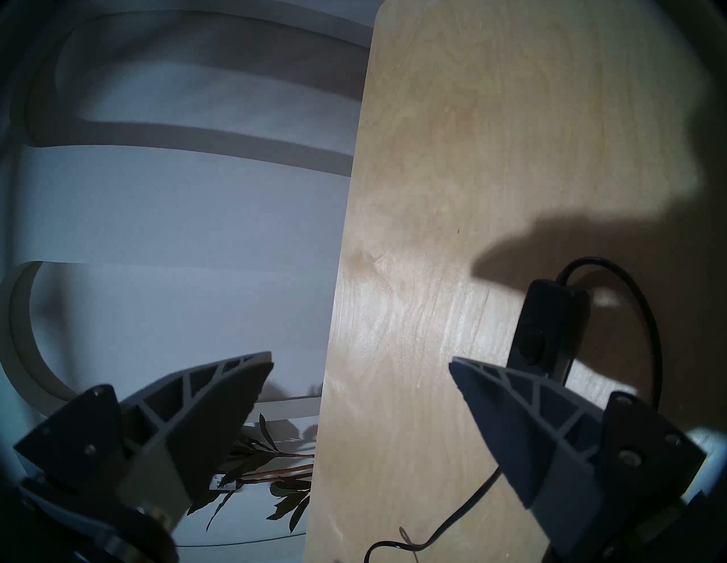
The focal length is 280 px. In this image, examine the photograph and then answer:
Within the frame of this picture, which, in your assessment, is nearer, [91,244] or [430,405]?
[430,405]

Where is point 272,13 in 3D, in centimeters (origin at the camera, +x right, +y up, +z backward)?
(-45.8, 136.2, -114.5)

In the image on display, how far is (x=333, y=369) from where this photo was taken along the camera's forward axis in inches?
15.86

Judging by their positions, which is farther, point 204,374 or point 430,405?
point 430,405

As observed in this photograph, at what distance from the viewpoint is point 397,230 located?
26.1 cm

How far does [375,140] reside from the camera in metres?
0.306

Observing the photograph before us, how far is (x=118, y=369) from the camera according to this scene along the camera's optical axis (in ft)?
4.040

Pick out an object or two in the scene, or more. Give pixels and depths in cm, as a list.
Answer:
- inline switch (545,333): 11.2 cm

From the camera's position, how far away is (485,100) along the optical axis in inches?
6.51

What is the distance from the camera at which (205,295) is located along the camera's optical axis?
133.8cm

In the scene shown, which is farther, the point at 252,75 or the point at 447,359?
the point at 252,75

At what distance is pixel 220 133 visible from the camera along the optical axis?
1261 millimetres

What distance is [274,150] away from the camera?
1.368m

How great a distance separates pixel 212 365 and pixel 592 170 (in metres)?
0.172

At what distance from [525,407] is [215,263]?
1337 mm

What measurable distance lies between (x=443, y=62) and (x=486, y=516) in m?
0.330

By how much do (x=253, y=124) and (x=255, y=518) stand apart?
8.129ft

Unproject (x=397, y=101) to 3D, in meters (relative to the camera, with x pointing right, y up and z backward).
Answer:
(0.035, 0.183, -0.265)
